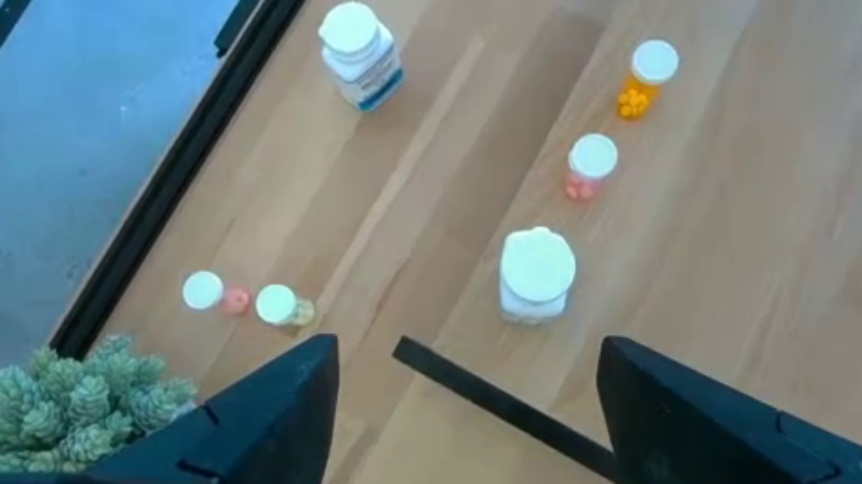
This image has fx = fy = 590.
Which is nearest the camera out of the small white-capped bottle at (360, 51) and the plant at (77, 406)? The plant is closer to the camera.
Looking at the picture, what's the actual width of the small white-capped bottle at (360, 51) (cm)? Close to 5.2cm.
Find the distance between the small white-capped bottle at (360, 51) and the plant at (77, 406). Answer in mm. It comes to 288mm.
